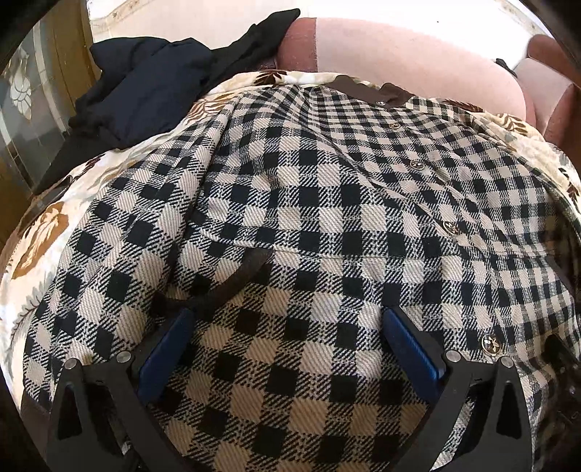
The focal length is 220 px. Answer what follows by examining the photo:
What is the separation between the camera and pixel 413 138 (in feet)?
0.673

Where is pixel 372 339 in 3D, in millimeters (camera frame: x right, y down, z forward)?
(41, 46, 97)

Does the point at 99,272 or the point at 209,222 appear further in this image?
the point at 209,222

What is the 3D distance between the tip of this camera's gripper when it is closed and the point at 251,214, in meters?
0.062

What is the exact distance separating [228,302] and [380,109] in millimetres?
338

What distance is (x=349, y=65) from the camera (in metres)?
0.368

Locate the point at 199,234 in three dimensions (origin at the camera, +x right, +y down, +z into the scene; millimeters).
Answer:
(-55, -6, 130)

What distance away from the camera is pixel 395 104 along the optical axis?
29.0 cm

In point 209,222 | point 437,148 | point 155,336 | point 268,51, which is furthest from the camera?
point 268,51

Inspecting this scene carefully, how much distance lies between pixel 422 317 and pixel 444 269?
0.029 m

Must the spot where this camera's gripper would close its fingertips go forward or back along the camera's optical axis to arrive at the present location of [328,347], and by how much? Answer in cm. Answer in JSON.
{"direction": "back", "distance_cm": 3.6}

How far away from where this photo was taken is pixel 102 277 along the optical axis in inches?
3.05

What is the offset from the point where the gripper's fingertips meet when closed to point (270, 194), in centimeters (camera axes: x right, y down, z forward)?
(-1.2, -6.8, 1.7)

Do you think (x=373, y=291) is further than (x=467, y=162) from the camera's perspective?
No

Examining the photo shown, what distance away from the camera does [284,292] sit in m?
0.113

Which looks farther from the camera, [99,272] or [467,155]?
[467,155]

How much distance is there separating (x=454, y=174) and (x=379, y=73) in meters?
0.375

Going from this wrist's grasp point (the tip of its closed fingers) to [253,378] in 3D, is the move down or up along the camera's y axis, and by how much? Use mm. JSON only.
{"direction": "down", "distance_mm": 26}

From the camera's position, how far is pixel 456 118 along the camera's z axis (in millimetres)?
265

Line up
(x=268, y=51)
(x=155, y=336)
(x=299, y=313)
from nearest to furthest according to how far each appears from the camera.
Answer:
(x=155, y=336) → (x=299, y=313) → (x=268, y=51)

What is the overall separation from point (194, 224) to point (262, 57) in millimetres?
490

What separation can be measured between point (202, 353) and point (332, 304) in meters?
0.069

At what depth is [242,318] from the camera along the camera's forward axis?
4.17 inches

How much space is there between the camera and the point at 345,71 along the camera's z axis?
1.240 ft

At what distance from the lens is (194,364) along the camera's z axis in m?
0.090

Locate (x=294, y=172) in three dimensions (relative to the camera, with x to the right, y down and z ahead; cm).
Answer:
(0.3, -4.6, 14.1)

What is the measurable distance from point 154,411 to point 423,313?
0.474 ft
